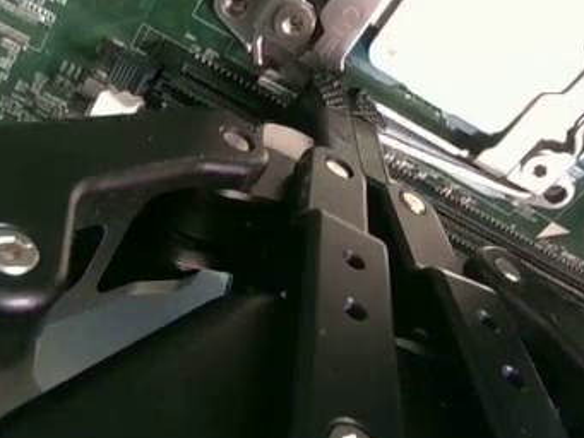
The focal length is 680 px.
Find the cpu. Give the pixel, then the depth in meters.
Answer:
(502,9), 0.137 meters

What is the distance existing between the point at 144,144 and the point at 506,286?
6.4cm

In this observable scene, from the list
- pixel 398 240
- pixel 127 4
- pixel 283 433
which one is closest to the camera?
pixel 283 433

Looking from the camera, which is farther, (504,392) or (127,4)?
(127,4)

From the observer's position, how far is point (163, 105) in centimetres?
15.4

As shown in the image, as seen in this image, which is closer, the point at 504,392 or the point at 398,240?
the point at 504,392

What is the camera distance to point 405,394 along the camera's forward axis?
0.085 m

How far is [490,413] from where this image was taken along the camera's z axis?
0.258 ft

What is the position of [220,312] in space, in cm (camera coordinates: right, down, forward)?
(-0.9, 1.1, 8.4)

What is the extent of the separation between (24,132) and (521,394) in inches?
2.77

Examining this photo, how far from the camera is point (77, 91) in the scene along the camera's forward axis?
16.2 cm

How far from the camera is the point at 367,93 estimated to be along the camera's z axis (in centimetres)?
15.4

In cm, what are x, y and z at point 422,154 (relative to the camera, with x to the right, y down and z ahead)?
(3.2, -1.6, 16.8)

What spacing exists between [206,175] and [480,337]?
0.045 meters

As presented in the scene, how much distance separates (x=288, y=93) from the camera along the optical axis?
0.158 metres

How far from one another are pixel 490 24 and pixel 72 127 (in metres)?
0.090

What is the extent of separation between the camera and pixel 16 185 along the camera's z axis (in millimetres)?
78

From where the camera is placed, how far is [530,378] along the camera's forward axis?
0.288 feet
